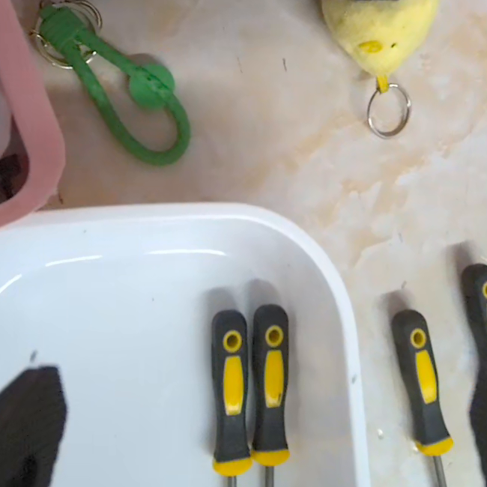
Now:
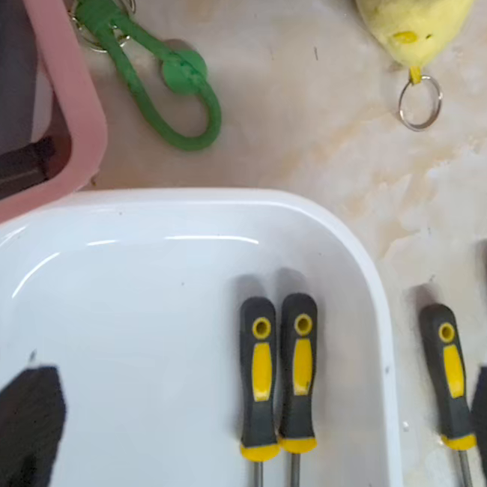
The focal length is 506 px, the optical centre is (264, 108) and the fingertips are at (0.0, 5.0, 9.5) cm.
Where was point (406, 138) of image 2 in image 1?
[375, 145]
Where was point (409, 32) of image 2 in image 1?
[374, 42]
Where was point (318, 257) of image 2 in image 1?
[287, 268]
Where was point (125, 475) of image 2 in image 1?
out of view
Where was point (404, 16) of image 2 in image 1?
[369, 26]
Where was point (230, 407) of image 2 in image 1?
[202, 423]
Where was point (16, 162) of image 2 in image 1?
out of view
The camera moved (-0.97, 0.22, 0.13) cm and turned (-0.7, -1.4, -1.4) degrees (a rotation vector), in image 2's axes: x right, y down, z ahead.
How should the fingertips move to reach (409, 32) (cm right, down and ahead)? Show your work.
Match in image 1: (374, 42)
Lens distortion: small
Without the rotation = (374, 42) rotated by (0.7, 1.4, 1.4) degrees = (389, 38)
Disparity in x = 389 - 409 = -20 px
Pixels from centre = 389 - 264 = 125 px
Depth = (focal length * move right - pixels from centre * move ahead) / disparity = (506 * (-0.97) - 125 * 0.13) / (-20) = (-490.82 - 16.25) / (-20) = -507.07 / (-20) = 25.4 cm
Right of the camera ≈ 7.3 cm
Down from the camera ≈ -3.6 cm
From the fingertips = (right, down, depth) - fingertips = (7.3, -3.6, 25.4) - (0.0, 5.0, 9.5) = (7.3, -8.6, 15.9) cm
Between the fingers? no
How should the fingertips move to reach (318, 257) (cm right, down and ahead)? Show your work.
Match in image 1: (287, 268)
Lens distortion: small
Without the rotation = (287, 268) rotated by (0.7, 1.4, 1.4) degrees = (295, 262)
Disparity in x = 295 - 318 = -23 px
Pixels from centre = 295 - 264 = 31 px
Depth = (focal length * move right - pixels from centre * move ahead) / disparity = (506 * (-0.97) - 31 * 0.13) / (-23) = (-490.82 - 4.03) / (-23) = -494.85 / (-23) = 21.5 cm
Right of the camera ≈ 2.3 cm
Down from the camera ≈ 5.9 cm
From the fingertips = (right, down, depth) - fingertips = (2.3, 5.9, 21.5) - (0.0, 5.0, 9.5) = (2.3, 0.9, 12.0) cm
Between the fingers? no
